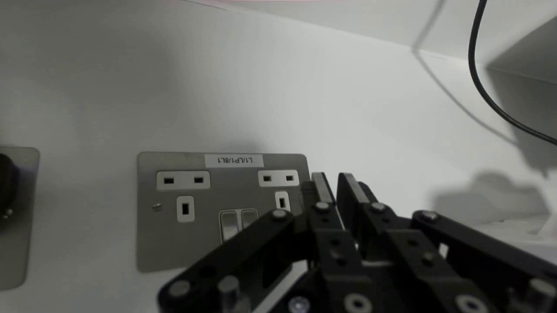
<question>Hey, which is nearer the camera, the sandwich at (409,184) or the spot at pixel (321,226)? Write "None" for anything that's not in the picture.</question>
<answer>None</answer>
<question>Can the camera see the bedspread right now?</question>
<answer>Nope.</answer>
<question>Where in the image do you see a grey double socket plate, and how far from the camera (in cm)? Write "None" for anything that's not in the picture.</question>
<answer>(234,191), 24.1 cm</answer>
